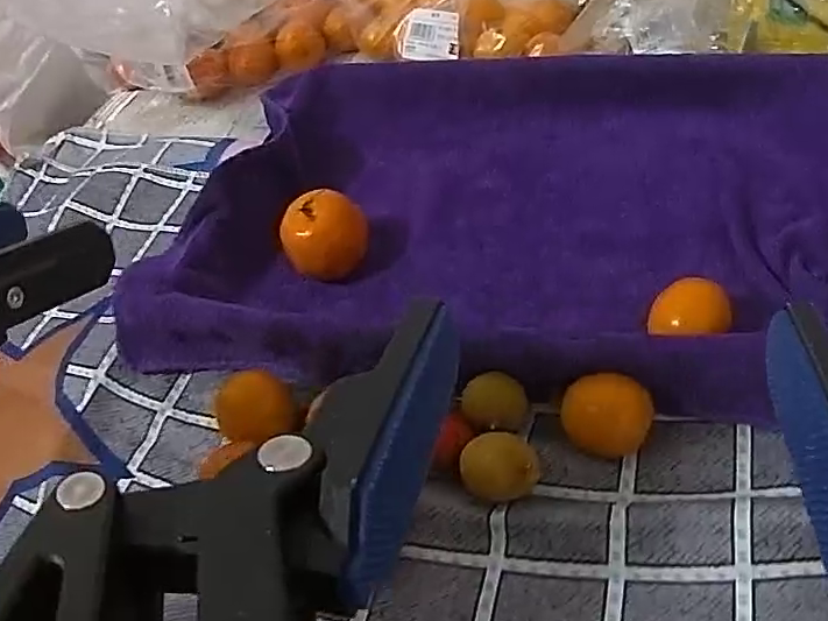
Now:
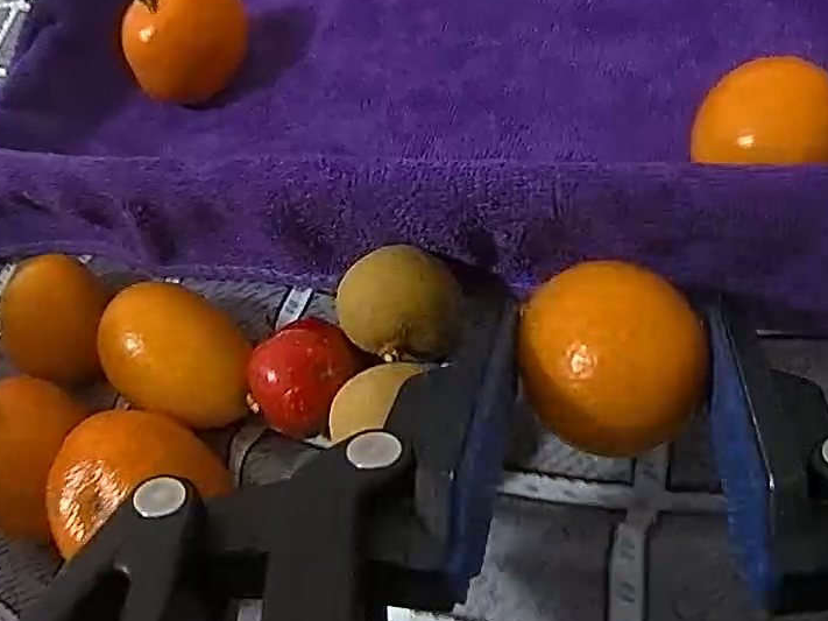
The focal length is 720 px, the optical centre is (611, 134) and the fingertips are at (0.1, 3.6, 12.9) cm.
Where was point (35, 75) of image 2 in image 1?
[205, 245]
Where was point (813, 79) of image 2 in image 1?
[712, 291]
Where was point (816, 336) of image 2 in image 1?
[710, 420]
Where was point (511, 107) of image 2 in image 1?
[542, 298]
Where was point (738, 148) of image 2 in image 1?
[671, 326]
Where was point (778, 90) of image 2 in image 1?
[693, 296]
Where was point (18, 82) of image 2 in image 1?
[193, 249]
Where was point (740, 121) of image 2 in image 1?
[672, 312]
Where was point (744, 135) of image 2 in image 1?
[674, 320]
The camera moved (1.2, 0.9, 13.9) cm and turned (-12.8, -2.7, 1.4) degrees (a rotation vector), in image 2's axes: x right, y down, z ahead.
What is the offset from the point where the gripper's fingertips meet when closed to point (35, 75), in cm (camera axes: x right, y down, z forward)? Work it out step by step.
In image 1: (205, 245)
Lens distortion: too large to triangulate
Depth by eye ≈ 18.5 cm
Right of the camera ≈ -19.6 cm
Down from the camera ≈ -2.0 cm
From the fingertips = (right, down, depth) − fingertips = (-19.6, -2.0, 18.5) − (0.1, 3.6, 12.9) = (-19.7, -5.6, 5.6) cm
Between the fingers? no
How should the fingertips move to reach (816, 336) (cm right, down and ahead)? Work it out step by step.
In image 1: (710, 420)
Lens distortion: too large to triangulate
Depth by eye ≈ 13.5 cm
Right of the camera ≈ 4.1 cm
Down from the camera ≈ 4.0 cm
From the fingertips = (right, down, depth) − fingertips = (4.1, 4.0, 13.5) − (0.1, 3.6, 12.9) = (4.0, 0.4, 0.6) cm
Between the fingers? maybe
